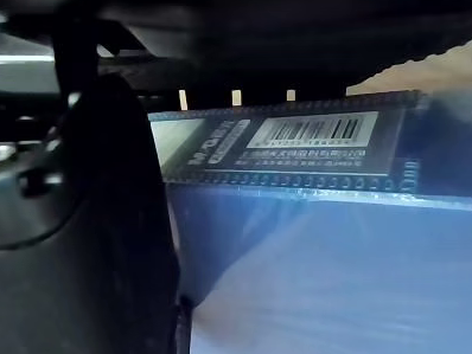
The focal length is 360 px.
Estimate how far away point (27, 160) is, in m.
0.05
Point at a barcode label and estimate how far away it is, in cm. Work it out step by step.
Location: (340, 129)
Opposite edges: (257, 131), (372, 129)
Span in the image = sqrt((372 - 257)^2 + (131 - 129)^2) = 115 px
True span: about 2.6 cm
Depth = focal length * true span / span in the image = 360 * 2.6 / 115 = 8.1 cm
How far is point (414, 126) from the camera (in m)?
0.07
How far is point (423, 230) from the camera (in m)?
0.06
